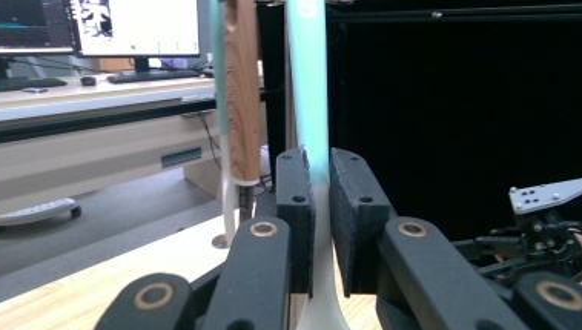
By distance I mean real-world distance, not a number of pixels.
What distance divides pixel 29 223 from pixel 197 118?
1.068m

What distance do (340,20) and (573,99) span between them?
2.814 ft

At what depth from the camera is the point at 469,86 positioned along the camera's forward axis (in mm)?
1085

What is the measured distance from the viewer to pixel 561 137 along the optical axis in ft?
3.077

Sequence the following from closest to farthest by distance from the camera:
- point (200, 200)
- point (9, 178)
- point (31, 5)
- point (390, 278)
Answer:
point (390, 278)
point (9, 178)
point (31, 5)
point (200, 200)

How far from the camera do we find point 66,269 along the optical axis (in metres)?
1.414

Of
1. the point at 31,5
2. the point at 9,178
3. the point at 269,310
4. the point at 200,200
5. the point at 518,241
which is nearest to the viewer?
the point at 269,310

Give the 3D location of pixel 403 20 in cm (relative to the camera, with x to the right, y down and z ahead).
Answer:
(40.1, -51.8, 118.8)

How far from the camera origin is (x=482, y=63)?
1.039 meters

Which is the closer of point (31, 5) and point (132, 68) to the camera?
point (31, 5)

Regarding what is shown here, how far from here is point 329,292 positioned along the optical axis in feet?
0.332

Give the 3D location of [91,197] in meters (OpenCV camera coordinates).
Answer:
(-1.219, 0.197, 1.998)

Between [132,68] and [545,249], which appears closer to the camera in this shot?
[545,249]

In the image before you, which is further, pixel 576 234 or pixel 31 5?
pixel 31 5

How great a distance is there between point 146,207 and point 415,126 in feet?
4.919

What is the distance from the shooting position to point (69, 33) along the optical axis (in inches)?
58.34

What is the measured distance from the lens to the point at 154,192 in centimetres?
207.2

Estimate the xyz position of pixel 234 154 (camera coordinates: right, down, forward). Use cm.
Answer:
(-3.5, -0.7, 20.3)

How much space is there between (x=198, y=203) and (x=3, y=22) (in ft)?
3.998

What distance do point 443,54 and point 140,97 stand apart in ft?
3.850

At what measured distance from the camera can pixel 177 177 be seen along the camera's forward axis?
89.84 inches

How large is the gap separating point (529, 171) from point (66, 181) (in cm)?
166.3

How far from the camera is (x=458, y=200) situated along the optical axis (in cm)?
120.5
